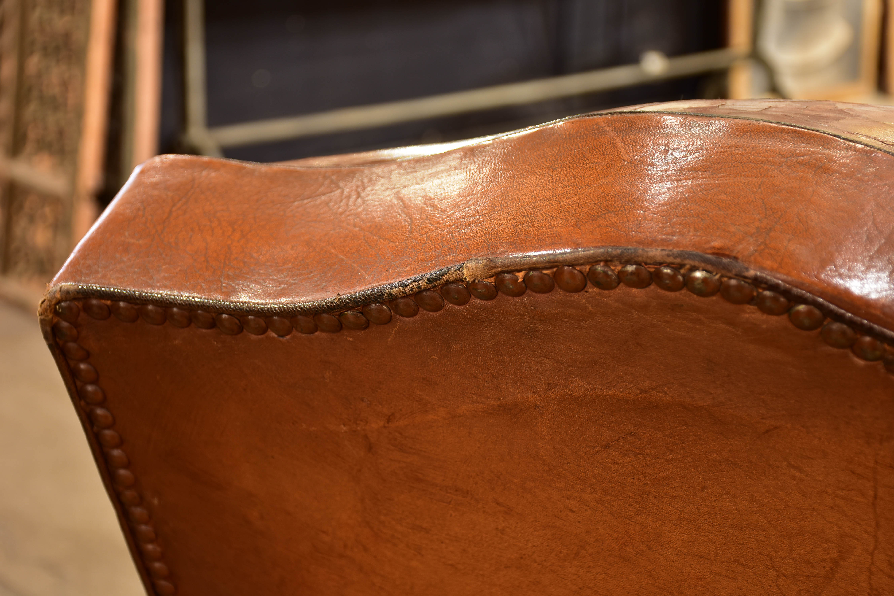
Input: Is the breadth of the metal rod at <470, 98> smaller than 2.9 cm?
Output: Yes.
